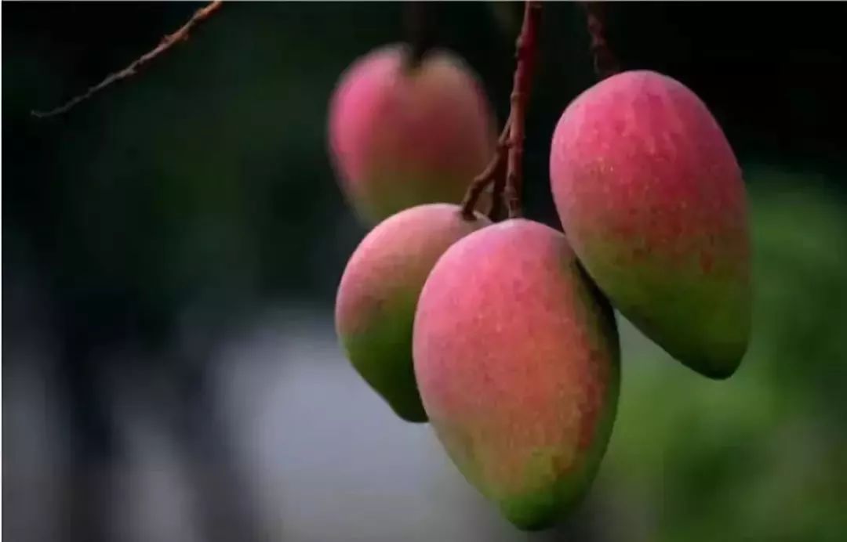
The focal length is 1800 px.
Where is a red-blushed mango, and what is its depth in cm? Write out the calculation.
Pixel: (518, 369)
Edges: (497, 224), (543, 526)
Apparent size = √((543 - 497)² + (526 - 224)²) = 305 px
True size ≈ 11.8 cm
Depth = focal length · true size / apparent size = 1800 · 11.8 / 305 = 69.6 cm
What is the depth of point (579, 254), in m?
0.705
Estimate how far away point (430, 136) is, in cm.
97.0
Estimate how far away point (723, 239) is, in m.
0.698
